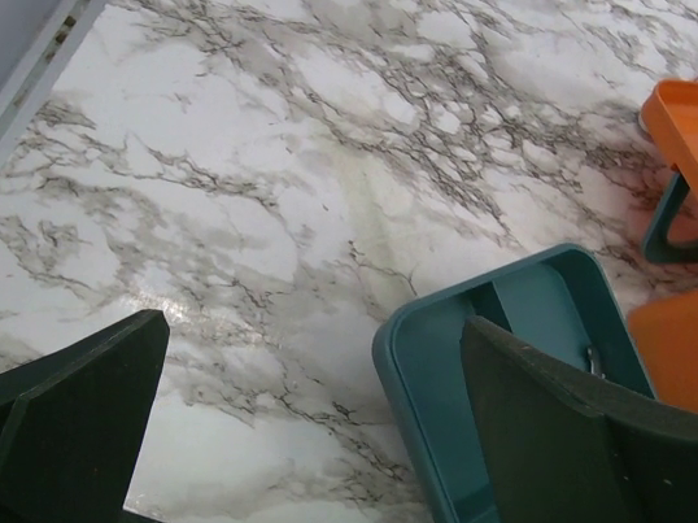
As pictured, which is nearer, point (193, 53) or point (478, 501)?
point (478, 501)

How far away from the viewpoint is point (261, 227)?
0.374 m

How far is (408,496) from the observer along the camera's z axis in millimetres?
348

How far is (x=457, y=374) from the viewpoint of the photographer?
290 mm

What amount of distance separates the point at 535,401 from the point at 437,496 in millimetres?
169

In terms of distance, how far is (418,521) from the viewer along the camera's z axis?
0.345m

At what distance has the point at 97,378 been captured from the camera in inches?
4.15

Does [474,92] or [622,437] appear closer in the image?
[622,437]

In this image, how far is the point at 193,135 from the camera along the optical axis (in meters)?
0.380

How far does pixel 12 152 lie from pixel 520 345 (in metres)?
0.367

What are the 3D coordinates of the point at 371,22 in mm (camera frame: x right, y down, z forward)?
(20, -212, 452)

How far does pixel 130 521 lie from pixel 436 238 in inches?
11.46

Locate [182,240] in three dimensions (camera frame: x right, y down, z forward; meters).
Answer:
(-0.118, -0.015, 0.356)

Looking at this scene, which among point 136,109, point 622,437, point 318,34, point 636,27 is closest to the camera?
point 622,437

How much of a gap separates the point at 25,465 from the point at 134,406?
0.044 meters

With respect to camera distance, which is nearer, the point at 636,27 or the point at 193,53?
the point at 193,53

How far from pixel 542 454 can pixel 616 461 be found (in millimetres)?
25

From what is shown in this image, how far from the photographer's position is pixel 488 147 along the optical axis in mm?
447

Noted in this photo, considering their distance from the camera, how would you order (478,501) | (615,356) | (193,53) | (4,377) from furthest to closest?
1. (193,53)
2. (615,356)
3. (478,501)
4. (4,377)

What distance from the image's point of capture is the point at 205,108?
38.8 cm

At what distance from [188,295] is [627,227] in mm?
382

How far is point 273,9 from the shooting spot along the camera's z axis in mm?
429

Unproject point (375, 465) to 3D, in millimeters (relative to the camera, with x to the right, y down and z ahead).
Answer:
(18, 140, 348)
